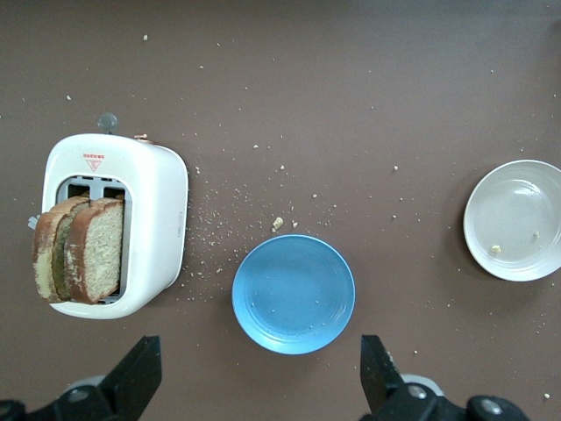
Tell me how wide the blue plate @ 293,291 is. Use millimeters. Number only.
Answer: 196
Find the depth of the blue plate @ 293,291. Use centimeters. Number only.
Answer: 56.4
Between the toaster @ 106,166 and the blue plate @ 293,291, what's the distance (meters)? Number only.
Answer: 0.336
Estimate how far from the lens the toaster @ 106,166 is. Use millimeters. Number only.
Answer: 388
